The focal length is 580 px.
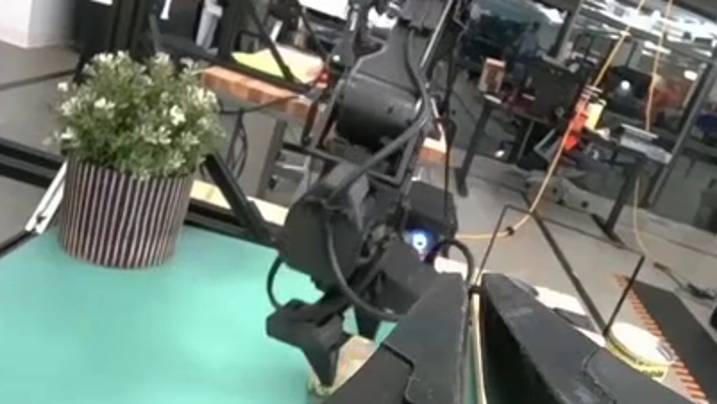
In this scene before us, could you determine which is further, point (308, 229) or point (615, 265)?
point (615, 265)

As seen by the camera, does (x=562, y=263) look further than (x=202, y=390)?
Yes

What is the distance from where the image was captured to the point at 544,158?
173.22 inches

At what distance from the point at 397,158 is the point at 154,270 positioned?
0.369 metres

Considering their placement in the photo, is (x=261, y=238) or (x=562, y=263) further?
(x=562, y=263)

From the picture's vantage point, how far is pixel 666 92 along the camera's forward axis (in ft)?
13.916

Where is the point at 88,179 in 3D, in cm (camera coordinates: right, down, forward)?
(-27.9, -2.3, 64.0)

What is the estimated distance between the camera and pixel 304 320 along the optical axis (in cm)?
46.4

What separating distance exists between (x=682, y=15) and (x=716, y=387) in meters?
2.811

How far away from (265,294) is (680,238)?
4.705m

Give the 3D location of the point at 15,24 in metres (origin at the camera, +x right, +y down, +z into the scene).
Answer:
(-2.157, -1.129, 3.935)

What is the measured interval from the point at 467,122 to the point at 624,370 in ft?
14.596

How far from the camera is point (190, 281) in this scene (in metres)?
0.690

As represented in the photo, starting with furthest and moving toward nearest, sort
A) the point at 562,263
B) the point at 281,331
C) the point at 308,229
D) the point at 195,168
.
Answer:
the point at 562,263, the point at 195,168, the point at 281,331, the point at 308,229

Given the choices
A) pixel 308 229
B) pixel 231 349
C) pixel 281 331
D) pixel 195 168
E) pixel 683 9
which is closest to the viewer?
pixel 308 229

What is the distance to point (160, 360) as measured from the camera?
0.550 meters

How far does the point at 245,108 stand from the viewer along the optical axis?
1792 millimetres

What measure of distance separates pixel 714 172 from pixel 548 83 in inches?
66.79

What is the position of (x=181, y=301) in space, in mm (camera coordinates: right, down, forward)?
(-187, 107, 646)

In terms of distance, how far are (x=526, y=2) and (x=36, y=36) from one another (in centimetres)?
335.7

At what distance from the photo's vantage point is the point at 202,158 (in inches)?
27.20

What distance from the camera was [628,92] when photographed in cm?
427.7

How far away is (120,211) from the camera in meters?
0.647
